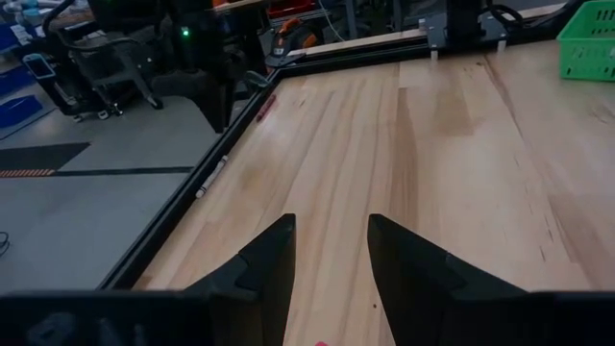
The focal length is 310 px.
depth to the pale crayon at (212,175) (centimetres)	43.1
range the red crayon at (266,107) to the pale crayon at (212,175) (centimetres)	20.3
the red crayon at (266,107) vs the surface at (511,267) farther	red crayon at (266,107)
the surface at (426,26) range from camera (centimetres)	63.8
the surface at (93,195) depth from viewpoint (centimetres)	222.7
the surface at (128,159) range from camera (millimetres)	2574
